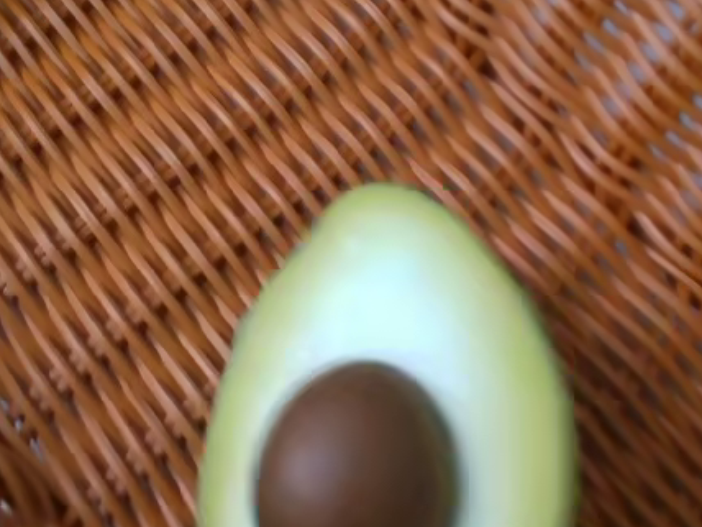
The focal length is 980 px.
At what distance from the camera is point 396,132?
0.22 metres

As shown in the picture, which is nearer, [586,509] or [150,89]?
[586,509]

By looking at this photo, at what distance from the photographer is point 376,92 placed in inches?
8.72

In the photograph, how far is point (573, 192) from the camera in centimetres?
20.9

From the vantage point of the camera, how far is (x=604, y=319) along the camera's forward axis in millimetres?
201

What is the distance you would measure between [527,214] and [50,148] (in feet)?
0.35

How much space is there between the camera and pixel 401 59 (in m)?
0.22

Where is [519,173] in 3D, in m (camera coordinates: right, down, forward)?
(0.036, -0.019, 0.211)

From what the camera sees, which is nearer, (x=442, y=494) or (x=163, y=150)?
(x=442, y=494)

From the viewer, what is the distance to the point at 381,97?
0.725 ft

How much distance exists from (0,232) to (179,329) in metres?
0.05

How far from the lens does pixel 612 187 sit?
0.20m

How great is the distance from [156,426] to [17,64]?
0.09 meters

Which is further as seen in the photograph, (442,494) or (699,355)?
(699,355)

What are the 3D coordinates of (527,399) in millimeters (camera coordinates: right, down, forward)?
(27, 21, 151)

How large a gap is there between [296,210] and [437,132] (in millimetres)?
36

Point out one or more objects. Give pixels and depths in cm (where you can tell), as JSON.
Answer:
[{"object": "woven basket floor", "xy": [169, 122], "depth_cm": 22.3}, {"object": "avocado", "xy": [389, 450]}]

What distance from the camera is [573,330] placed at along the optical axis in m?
0.20
